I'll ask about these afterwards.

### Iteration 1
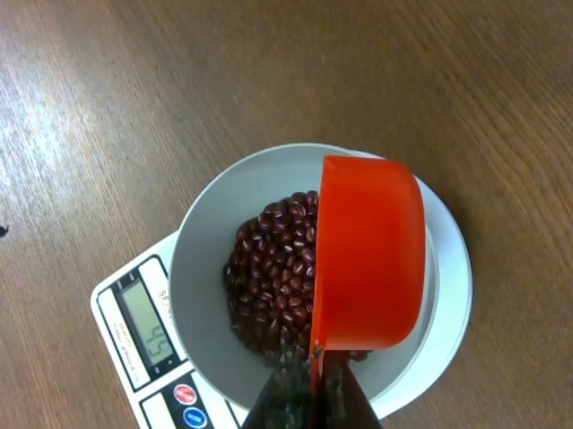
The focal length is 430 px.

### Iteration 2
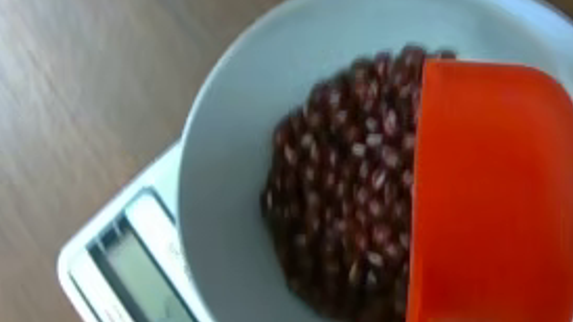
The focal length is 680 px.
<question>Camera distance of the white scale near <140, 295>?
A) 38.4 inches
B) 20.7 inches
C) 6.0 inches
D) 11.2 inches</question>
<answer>D</answer>
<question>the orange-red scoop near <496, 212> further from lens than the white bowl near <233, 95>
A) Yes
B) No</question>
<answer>B</answer>
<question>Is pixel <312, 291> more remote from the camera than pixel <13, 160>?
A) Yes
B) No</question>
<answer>B</answer>
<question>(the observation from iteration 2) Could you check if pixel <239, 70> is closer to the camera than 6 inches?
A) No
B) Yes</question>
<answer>A</answer>
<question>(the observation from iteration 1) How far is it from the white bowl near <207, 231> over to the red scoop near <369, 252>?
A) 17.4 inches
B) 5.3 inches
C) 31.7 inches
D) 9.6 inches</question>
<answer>B</answer>
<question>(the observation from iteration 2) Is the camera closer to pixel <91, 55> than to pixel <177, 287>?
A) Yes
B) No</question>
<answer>B</answer>
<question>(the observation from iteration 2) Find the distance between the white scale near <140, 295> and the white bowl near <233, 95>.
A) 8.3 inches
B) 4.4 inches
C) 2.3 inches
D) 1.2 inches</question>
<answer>B</answer>
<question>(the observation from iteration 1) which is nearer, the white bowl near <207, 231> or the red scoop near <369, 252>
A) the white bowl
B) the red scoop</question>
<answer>B</answer>
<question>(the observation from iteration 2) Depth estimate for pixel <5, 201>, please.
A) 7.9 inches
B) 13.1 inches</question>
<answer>B</answer>
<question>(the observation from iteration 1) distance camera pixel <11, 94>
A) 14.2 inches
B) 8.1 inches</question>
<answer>A</answer>
